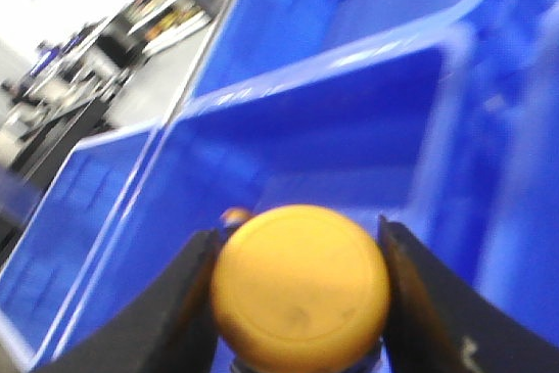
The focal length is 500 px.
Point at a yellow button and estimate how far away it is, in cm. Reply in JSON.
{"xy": [299, 288], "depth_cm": 9.9}
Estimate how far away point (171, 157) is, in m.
0.617
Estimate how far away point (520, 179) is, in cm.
23.6
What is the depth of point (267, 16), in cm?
73.3
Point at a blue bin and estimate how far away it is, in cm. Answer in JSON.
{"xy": [28, 298], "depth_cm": 90.3}
